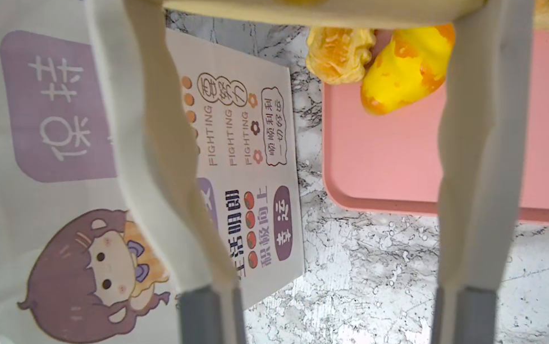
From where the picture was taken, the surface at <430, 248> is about 33 cm away.
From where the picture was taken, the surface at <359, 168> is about 37 cm away.
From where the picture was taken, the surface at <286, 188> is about 40 cm away.
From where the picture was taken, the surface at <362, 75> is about 34 cm away.
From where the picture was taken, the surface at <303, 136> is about 42 cm away.
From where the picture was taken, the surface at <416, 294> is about 34 cm away.
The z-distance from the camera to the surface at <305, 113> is 42 cm.
